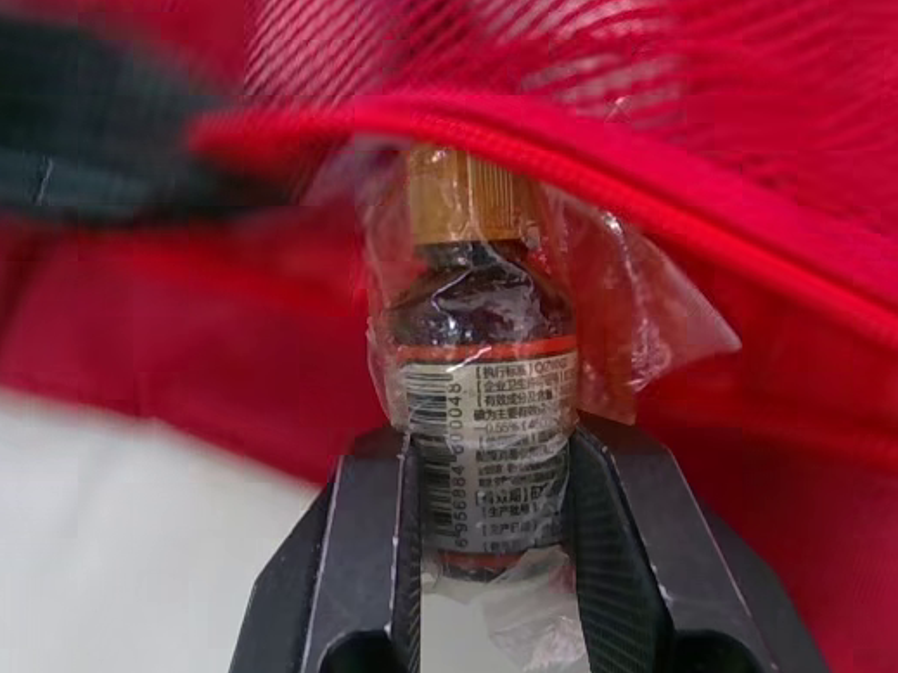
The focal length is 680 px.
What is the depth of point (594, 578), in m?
0.08
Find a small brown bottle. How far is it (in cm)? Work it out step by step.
Pixel: (481, 329)
Opposite edges: (465, 153), (500, 572)
Size in pixels = sqrt((500 - 465)^2 + (572 - 153)^2) = 420 px
Actual size ≈ 5.2 cm
Depth = focal length * actual size / size in pixels = 680 * 5.2 / 420 = 8.4 cm
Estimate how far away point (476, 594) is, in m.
0.09
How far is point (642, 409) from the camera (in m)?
0.10
